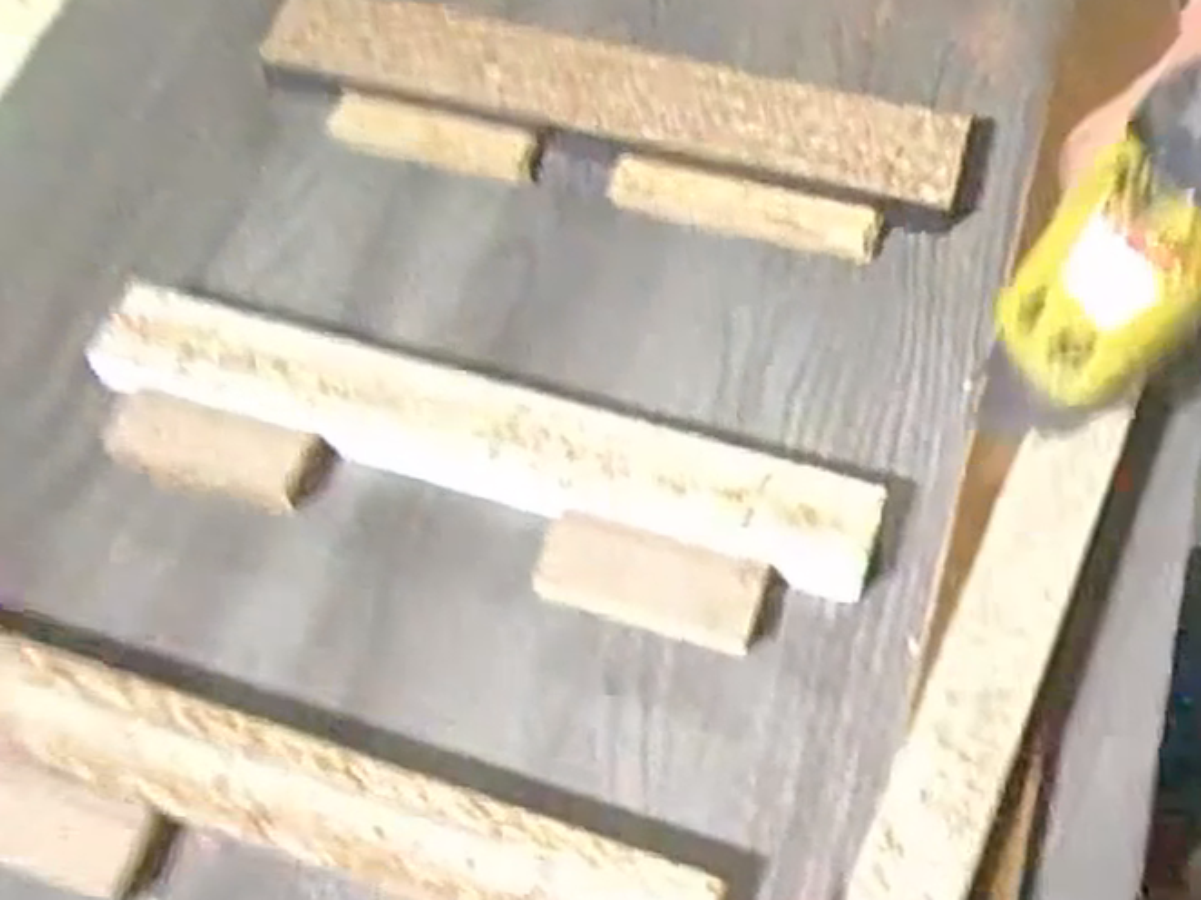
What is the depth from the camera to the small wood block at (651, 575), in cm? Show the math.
Opposite edges: (540, 549), (761, 613)
True size parallel to the image plane ≈ 8.4 cm
Size in pixels = √((761 − 540)² + (613 − 549)²) = 230 px
Focal length ≈ 1290 px
Depth = focal length × true size / size in pixels = 1290 × 8.4 / 230 = 47.1 cm
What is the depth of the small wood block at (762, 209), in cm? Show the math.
Opposite edges: (609, 178), (881, 240)
True size parallel to the image plane ≈ 11.8 cm
Size in pixels = √((881 − 609)² + (240 − 178)²) = 279 px
Depth = focal length × true size / size in pixels = 1290 × 11.8 / 279 = 54.6 cm
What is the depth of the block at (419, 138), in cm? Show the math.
Opposite edges: (329, 115), (537, 160)
True size parallel to the image plane ≈ 9.4 cm
Size in pixels = √((537 − 329)² + (160 − 115)²) = 213 px
Depth = focal length × true size / size in pixels = 1290 × 9.4 / 213 = 56.9 cm
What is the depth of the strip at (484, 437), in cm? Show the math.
Opposite edges: (93, 333), (875, 547)
True size parallel to the image plane ≈ 31.3 cm
Size in pixels = √((875 − 93)² + (547 − 333)²) = 811 px
Depth = focal length × true size / size in pixels = 1290 × 31.3 / 811 = 49.8 cm
